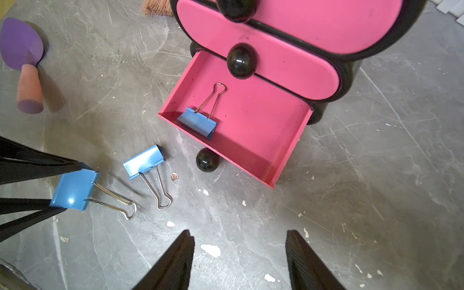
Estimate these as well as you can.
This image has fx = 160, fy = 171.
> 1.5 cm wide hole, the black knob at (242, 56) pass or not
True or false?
False.
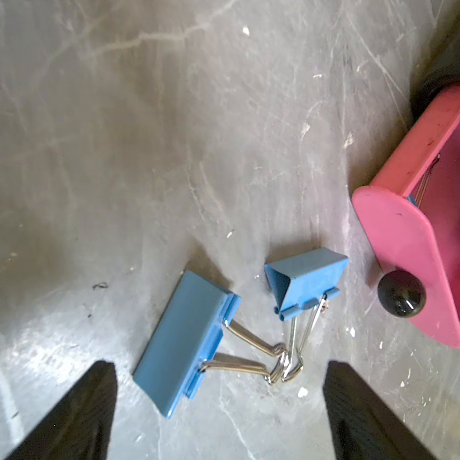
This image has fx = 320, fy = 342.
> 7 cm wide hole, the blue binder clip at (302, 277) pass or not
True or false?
True.
